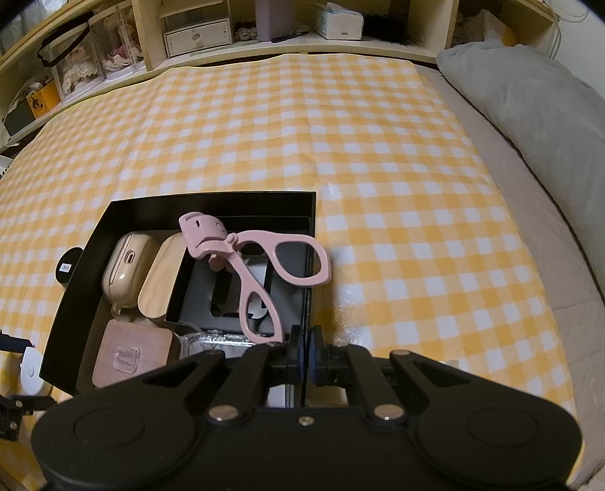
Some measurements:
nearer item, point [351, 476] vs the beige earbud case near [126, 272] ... Point [351, 476]
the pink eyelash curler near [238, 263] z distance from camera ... 7 inches
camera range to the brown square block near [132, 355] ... 7 inches
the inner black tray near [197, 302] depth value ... 8 inches
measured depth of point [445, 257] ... 10 inches
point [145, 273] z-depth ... 9 inches
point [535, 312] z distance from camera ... 8 inches
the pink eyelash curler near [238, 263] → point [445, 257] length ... 7 inches
